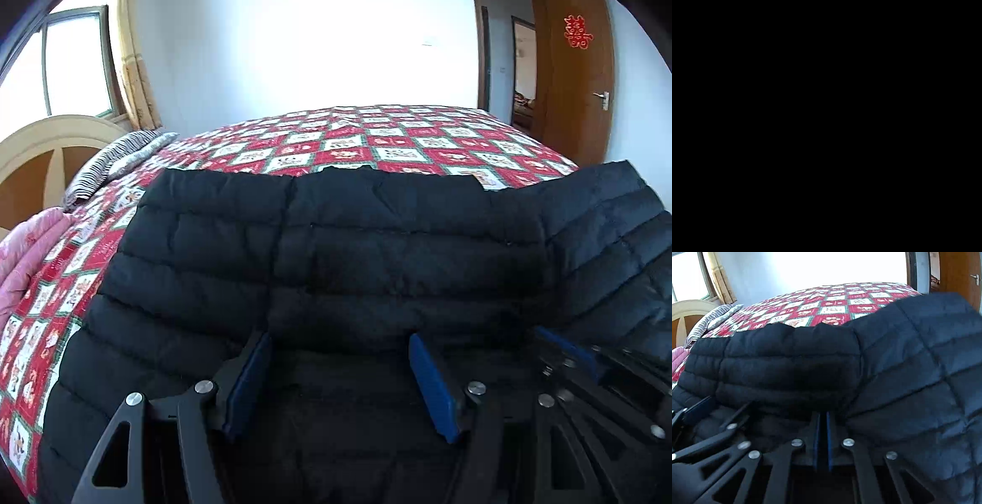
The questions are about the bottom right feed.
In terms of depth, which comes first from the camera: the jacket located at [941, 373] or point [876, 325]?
Should be the jacket located at [941, 373].
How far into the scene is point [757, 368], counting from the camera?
About 126 millimetres.
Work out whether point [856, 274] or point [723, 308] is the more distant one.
Point [856, 274] is more distant.
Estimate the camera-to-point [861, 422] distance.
Maybe 113 millimetres.
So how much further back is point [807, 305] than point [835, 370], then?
389 millimetres, approximately.
